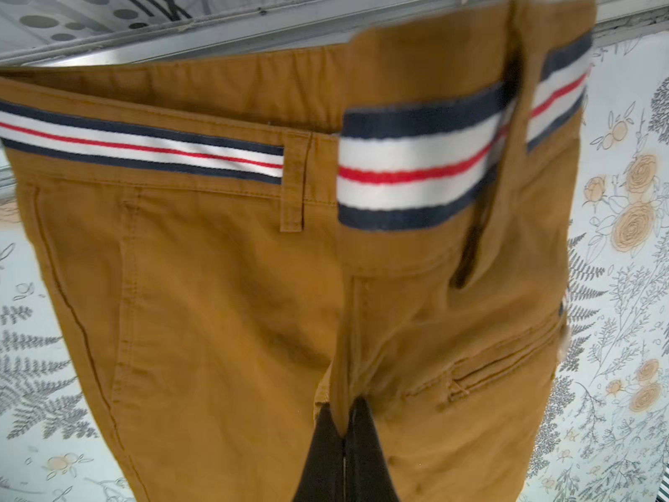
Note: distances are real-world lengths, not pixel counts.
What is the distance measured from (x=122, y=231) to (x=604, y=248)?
351 mm

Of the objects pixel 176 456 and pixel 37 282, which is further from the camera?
pixel 176 456

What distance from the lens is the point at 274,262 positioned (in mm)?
161

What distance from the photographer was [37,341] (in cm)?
18.4

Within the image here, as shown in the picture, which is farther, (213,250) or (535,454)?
(535,454)

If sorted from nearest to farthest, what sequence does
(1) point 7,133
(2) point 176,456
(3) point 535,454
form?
(1) point 7,133
(2) point 176,456
(3) point 535,454

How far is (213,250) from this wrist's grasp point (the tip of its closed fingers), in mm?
103

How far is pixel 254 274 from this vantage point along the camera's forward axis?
0.531 ft

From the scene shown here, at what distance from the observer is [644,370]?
29.4cm

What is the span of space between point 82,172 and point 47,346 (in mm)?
122

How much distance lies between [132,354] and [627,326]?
421 mm

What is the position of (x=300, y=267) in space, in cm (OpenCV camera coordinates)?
(-1.9, 0.9, 16.2)

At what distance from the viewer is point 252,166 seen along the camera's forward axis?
142mm

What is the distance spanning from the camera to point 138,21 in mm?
139

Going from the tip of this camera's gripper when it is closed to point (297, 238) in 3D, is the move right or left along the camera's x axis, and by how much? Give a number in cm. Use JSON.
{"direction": "left", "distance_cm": 2.1}

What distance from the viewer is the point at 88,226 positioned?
15.0 cm

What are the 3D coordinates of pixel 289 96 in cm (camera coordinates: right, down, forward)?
(-2.2, -7.1, 13.8)

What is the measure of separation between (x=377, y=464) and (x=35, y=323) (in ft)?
0.749

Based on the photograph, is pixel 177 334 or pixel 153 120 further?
pixel 177 334

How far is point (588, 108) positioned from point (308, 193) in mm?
206

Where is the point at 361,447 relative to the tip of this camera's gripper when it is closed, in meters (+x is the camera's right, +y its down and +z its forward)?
(0.005, -0.003, -0.023)

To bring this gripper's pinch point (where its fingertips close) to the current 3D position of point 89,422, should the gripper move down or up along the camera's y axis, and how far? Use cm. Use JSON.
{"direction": "down", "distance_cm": 6.8}

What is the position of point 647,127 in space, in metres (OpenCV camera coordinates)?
(0.232, -0.086, 0.205)

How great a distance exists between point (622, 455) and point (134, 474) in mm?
525

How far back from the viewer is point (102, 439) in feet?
0.707

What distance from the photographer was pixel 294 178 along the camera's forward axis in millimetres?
144

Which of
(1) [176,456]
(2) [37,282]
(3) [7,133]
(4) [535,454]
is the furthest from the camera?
(4) [535,454]
